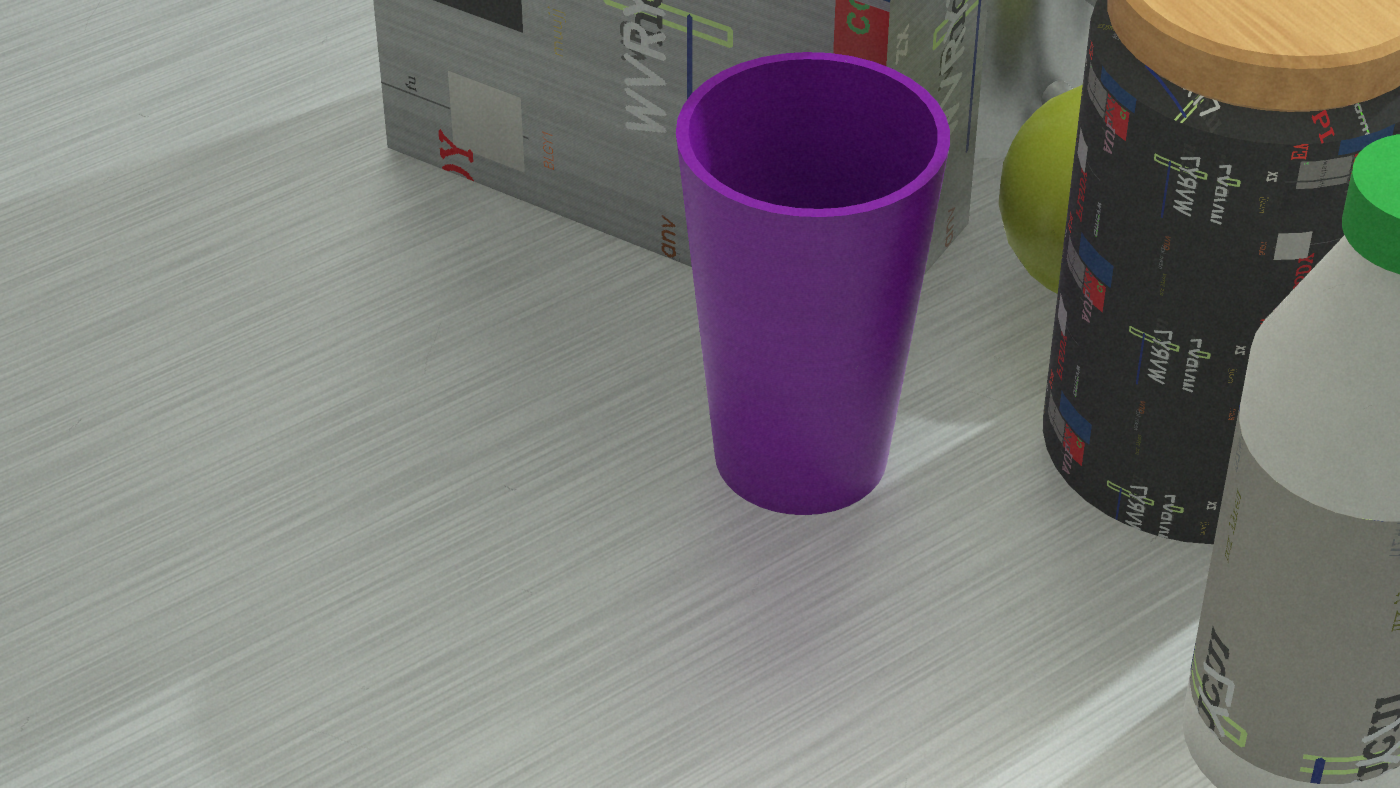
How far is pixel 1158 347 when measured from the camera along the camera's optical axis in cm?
63.7

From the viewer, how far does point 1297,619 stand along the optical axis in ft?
1.883

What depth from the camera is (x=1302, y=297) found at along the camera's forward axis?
1.796ft

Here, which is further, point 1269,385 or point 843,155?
point 843,155

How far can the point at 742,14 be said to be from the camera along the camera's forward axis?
69.5cm

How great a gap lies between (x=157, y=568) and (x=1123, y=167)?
0.261 m

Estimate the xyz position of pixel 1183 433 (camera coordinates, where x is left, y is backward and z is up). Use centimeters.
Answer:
(-11.8, -65.1, -1.0)

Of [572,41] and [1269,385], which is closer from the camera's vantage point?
[1269,385]

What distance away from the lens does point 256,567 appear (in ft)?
2.217

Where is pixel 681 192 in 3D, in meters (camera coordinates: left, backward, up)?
(0.005, -0.747, 0.056)

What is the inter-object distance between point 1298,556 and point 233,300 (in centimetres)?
32.6

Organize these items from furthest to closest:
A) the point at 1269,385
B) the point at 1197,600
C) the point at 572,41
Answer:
the point at 572,41, the point at 1197,600, the point at 1269,385

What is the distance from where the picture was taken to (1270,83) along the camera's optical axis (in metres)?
0.583

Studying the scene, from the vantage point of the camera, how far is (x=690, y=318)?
0.747 metres

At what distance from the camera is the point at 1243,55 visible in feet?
1.906

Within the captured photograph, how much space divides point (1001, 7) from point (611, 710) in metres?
0.249

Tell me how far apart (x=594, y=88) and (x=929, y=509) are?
15.3cm

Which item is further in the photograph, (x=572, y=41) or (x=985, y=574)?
(x=572, y=41)

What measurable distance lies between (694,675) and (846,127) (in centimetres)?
14.1

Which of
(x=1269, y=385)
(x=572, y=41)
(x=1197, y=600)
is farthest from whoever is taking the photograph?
(x=572, y=41)

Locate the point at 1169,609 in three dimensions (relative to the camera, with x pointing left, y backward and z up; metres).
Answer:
(-0.117, -0.665, -0.054)

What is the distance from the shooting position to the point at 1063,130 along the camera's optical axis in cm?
72.0

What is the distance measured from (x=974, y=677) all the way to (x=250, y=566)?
184 mm
